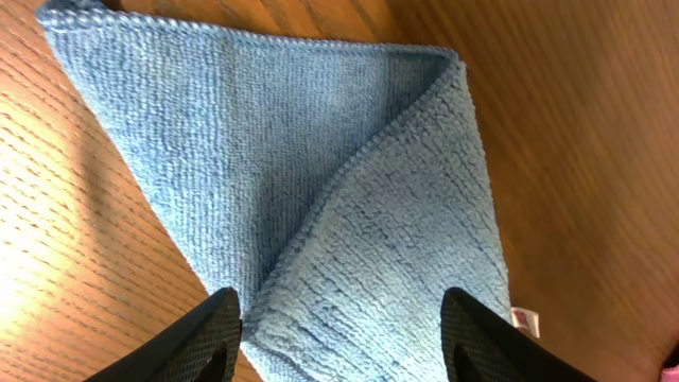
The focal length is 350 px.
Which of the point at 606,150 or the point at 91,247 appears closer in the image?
the point at 91,247

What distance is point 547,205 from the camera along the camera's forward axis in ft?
0.64

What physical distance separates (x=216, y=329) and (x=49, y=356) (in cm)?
10.1

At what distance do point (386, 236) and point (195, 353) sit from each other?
0.10 metres

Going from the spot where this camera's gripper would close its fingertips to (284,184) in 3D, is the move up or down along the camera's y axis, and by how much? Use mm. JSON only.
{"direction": "up", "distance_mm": 37}

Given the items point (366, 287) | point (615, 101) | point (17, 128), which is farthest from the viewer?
point (615, 101)

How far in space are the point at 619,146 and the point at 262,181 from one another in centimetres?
21.2

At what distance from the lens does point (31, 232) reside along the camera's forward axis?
0.12m

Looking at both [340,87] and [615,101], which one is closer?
[340,87]

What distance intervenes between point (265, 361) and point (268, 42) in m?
0.13

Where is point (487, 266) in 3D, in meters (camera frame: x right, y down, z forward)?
(0.073, 0.038, 0.166)

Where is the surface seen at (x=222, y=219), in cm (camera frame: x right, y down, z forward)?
(-4.3, 1.1, 12.9)

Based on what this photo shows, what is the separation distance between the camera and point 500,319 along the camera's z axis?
73 mm

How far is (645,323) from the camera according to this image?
0.27 meters

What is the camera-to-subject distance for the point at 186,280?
138mm

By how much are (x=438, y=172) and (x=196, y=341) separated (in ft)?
0.37

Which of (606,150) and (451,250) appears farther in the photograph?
(606,150)

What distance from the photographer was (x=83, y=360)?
13.3cm

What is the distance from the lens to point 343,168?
14.0cm

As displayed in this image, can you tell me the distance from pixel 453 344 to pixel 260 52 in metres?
0.11

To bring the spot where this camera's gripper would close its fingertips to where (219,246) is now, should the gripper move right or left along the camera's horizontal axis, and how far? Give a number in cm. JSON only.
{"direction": "left", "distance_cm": 4.5}

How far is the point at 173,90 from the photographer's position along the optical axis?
0.11 meters

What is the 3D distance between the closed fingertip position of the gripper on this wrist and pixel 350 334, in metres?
0.07

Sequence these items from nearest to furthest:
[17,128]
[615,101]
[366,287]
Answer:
[17,128] → [366,287] → [615,101]

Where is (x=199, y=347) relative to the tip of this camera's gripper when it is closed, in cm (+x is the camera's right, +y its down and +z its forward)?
(-2.7, -0.3, -2.6)

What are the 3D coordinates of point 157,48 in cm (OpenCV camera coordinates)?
(-5.5, -4.3, 10.5)

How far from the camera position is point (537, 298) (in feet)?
0.71
